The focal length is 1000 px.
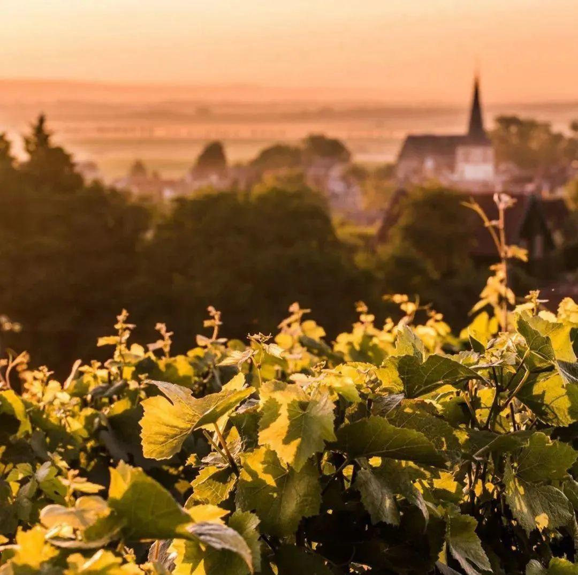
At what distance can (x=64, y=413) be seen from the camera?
11.5 feet

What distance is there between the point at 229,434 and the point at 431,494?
1.29ft

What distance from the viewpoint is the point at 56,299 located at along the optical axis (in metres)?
33.0

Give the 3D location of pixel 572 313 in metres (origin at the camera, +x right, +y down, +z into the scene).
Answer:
(0.74, 0.07, 2.60)

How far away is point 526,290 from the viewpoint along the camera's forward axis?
30.3 metres

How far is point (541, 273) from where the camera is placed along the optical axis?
47031mm

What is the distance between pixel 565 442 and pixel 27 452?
69.4 inches

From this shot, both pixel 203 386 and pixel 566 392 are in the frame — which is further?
pixel 203 386

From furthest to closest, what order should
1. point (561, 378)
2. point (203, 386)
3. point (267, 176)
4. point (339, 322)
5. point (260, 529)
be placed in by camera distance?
1. point (267, 176)
2. point (339, 322)
3. point (203, 386)
4. point (561, 378)
5. point (260, 529)

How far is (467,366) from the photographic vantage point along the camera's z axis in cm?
195

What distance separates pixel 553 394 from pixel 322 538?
1.98ft

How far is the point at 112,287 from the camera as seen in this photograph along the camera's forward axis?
3366cm

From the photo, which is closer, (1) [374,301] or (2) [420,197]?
(1) [374,301]

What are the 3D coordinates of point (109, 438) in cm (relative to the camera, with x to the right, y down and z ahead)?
(-65, 54, 360)

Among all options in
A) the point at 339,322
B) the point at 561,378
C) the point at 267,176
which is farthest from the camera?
the point at 267,176

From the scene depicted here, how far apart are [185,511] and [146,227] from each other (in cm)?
3511

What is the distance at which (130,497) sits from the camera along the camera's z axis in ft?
4.30

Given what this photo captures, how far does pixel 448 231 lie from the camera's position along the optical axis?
140 feet

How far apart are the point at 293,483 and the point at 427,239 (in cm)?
4170

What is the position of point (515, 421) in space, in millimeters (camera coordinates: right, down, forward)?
(477, 283, 2115)

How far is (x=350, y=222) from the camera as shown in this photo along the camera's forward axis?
68.5m

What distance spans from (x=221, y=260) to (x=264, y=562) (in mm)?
31440

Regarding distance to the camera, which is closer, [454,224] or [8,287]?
[8,287]
